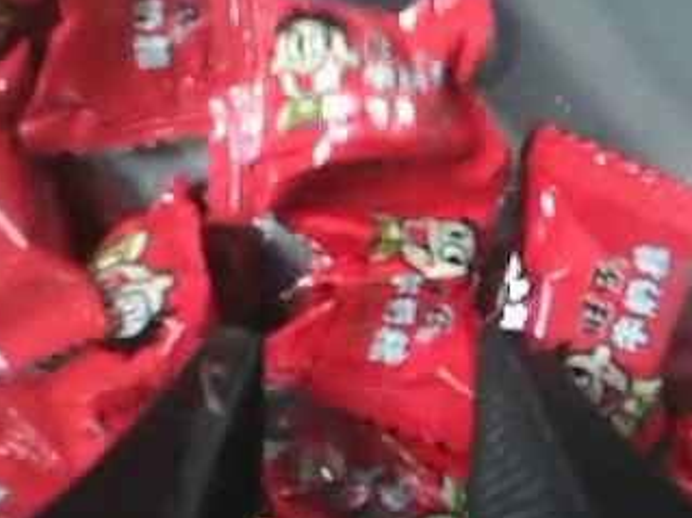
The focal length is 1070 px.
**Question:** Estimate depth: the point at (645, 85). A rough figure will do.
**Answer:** 141 mm

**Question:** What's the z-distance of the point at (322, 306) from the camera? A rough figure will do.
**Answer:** 131 mm

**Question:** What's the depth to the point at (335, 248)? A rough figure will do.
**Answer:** 131 mm

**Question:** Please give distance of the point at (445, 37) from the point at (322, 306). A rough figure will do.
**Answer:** 36 mm

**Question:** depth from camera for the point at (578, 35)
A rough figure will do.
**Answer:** 140 mm

